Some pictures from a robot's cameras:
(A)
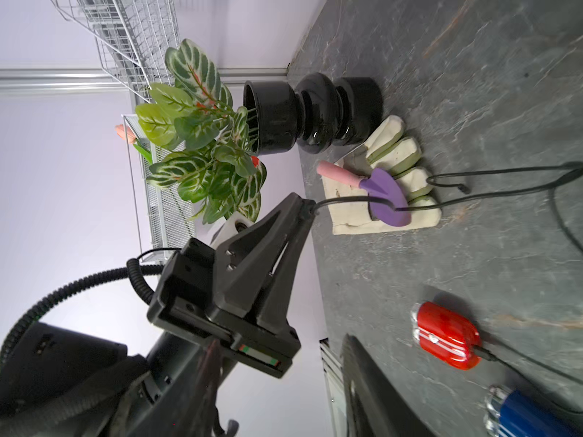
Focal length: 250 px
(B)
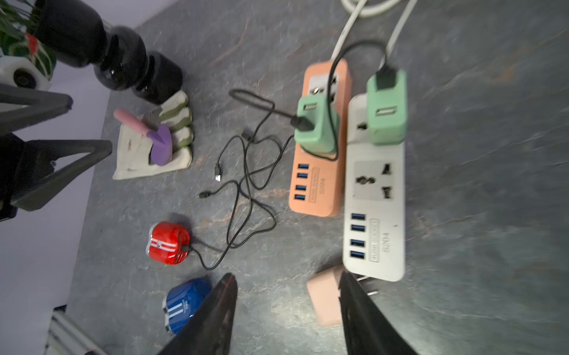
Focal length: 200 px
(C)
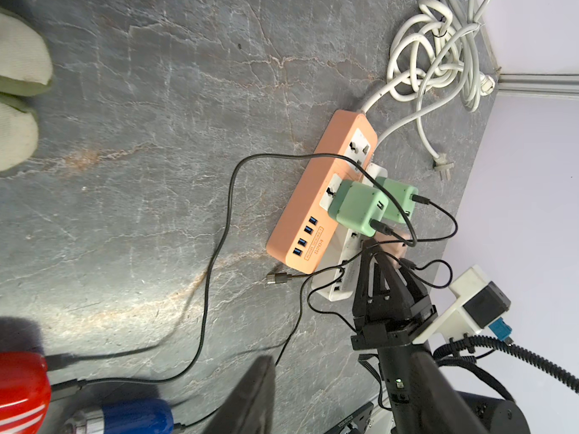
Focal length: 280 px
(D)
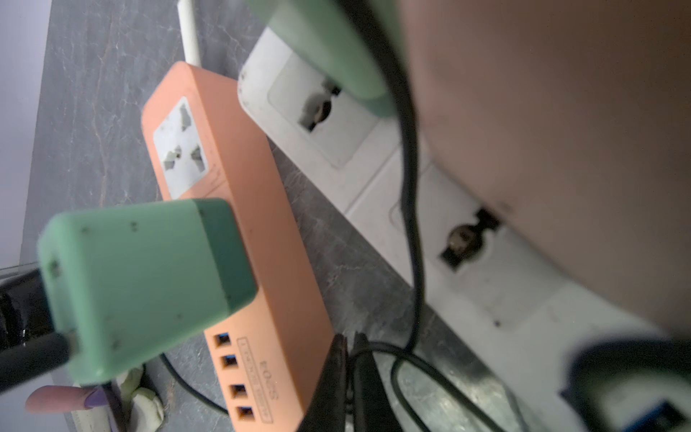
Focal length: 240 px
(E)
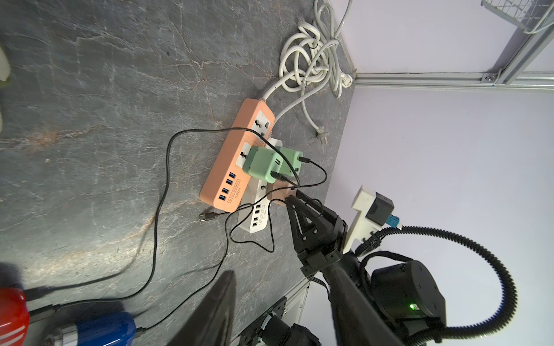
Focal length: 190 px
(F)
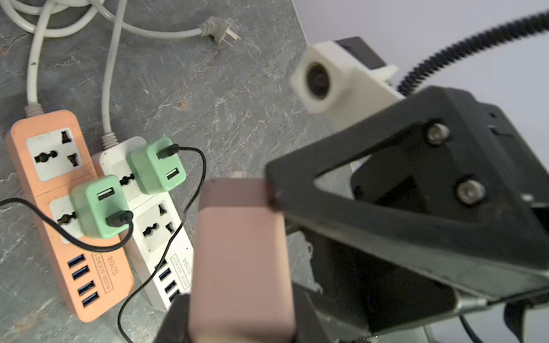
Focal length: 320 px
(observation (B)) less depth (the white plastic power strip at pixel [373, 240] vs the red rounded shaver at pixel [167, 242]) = The white plastic power strip
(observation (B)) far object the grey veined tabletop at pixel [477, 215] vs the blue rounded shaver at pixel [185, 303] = The blue rounded shaver
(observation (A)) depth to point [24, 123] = 20 inches
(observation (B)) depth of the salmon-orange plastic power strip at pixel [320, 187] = 8 inches
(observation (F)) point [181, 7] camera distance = 15 inches
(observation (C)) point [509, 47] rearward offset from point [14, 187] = 14 inches
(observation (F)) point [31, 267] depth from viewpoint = 10 inches
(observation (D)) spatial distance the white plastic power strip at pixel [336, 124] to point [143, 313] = 3 inches
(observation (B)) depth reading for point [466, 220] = 7 inches
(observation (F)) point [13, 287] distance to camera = 9 inches
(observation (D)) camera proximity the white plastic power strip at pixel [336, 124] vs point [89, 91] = The white plastic power strip at pixel [336, 124]
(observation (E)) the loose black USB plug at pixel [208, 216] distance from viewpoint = 12 inches
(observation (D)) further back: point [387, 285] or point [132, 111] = Point [132, 111]
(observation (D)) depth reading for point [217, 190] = 4 inches
